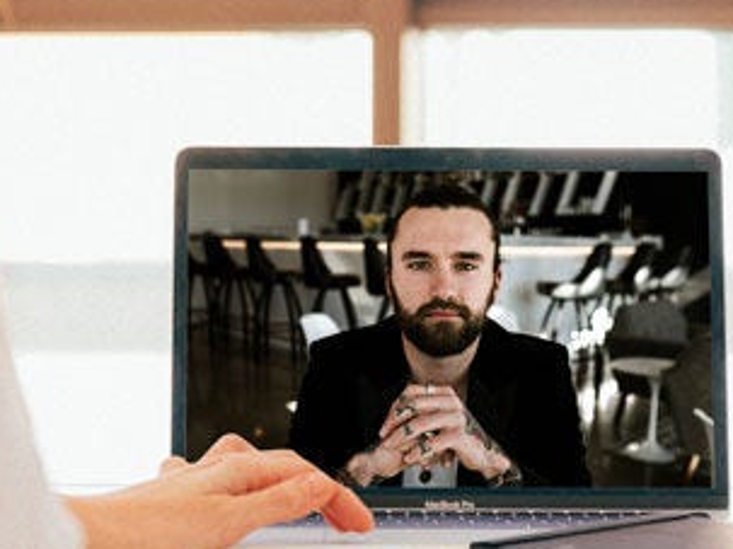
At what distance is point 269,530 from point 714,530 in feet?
1.06

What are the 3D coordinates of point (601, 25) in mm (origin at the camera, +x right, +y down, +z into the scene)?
(343, -364, 2829)

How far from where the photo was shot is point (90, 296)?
2.83 m

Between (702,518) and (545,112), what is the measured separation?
1.52 meters

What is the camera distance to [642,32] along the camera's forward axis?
112 inches

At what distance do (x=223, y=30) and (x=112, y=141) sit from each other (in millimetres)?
241

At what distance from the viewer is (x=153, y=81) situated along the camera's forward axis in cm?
288

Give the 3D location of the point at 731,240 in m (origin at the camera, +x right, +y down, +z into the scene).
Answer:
(0.54, -0.05, 2.87)

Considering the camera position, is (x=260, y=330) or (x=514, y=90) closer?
(x=260, y=330)

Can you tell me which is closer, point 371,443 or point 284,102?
point 371,443

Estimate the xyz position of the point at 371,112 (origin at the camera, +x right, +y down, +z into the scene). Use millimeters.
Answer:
(7, -235, 2803)

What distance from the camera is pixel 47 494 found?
716 mm

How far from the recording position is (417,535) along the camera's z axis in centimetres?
139

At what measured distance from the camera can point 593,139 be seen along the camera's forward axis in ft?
9.50

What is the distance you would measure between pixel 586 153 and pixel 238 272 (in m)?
0.30

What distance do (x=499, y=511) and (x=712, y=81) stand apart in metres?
1.50

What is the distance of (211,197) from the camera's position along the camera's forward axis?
155cm

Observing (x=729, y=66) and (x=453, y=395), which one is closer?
(x=453, y=395)

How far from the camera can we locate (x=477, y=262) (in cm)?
151

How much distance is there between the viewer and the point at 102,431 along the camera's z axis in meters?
2.86

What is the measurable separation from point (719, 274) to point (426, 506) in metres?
0.30
